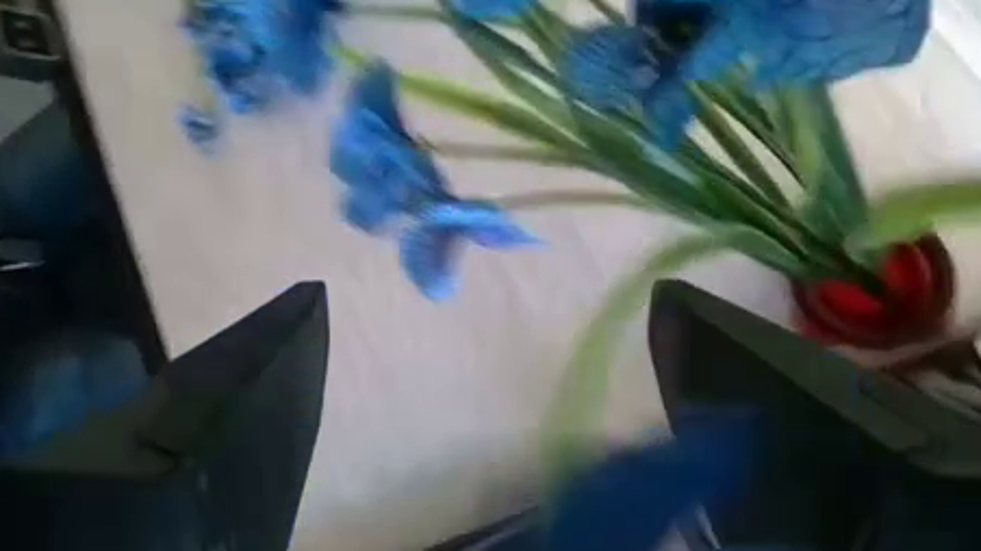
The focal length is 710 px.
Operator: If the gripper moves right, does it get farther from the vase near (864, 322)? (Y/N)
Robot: N
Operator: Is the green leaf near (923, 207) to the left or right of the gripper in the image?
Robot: Right
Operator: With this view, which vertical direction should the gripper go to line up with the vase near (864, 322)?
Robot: Down
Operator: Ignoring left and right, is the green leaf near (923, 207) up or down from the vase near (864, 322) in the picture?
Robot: Up
